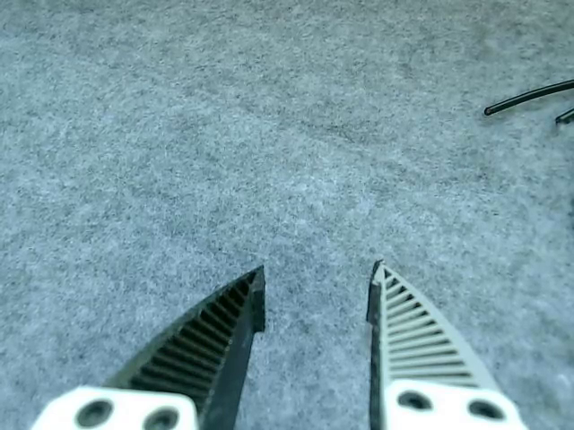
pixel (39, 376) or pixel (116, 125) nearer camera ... pixel (39, 376)
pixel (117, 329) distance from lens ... 0.17 m
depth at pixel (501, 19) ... 0.22 m
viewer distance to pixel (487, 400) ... 0.08 m
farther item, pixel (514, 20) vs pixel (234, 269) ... pixel (514, 20)
